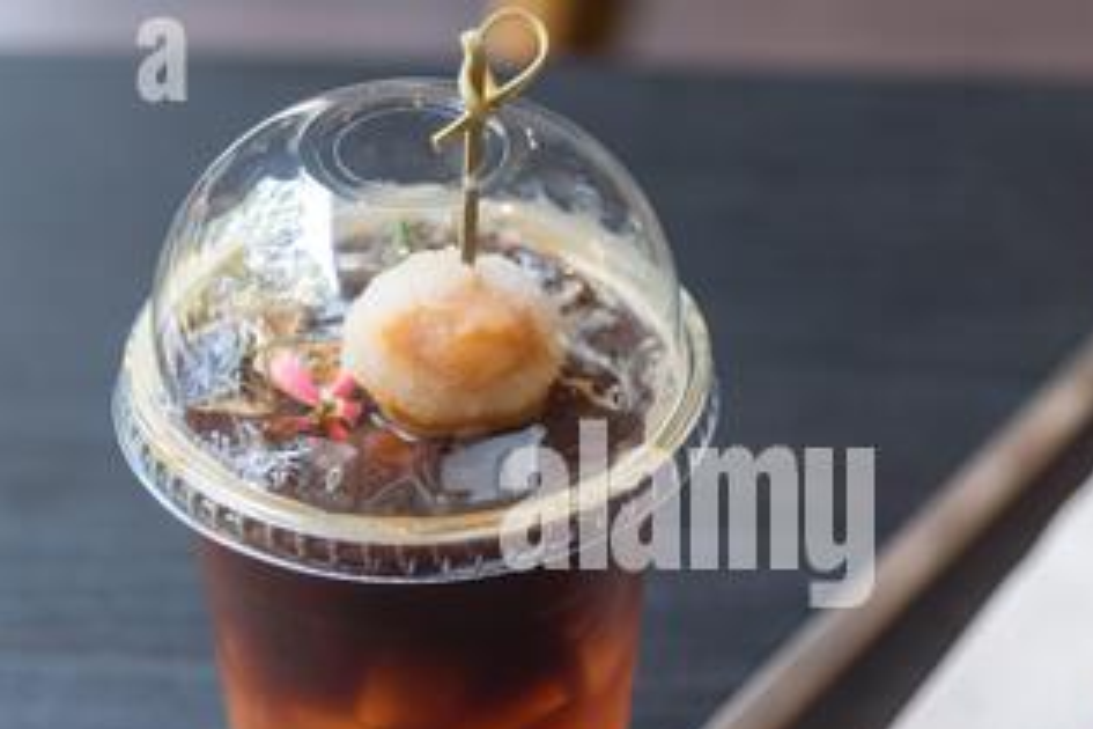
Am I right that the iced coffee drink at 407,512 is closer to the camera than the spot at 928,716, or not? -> yes
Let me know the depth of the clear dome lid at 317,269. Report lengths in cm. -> 61.2 centimeters
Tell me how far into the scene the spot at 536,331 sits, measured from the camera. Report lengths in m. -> 0.600 meters
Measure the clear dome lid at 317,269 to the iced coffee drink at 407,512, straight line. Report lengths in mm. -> 50 millimeters
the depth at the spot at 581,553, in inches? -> 23.7 inches
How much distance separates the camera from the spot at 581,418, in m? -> 0.605 meters
